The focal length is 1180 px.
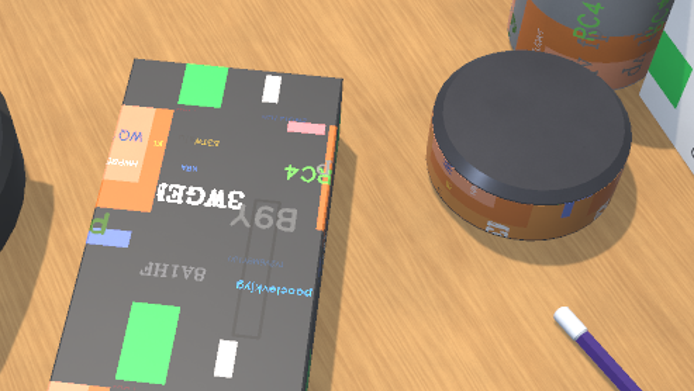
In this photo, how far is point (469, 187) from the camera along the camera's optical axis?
1.622 feet

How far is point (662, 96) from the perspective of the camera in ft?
1.79

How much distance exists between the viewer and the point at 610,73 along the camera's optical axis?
54.9 cm

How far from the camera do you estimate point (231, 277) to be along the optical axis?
0.45 metres

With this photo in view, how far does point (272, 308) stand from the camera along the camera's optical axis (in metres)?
0.44

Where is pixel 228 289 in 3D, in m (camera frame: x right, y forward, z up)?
(-0.045, 0.445, -0.035)

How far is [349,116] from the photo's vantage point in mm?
549

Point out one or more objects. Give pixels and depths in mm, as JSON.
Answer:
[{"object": "box", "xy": [196, 298], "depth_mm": 441}, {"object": "can", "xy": [527, 145], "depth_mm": 499}]

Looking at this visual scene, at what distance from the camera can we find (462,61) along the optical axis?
0.57 m

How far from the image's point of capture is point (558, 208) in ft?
1.61
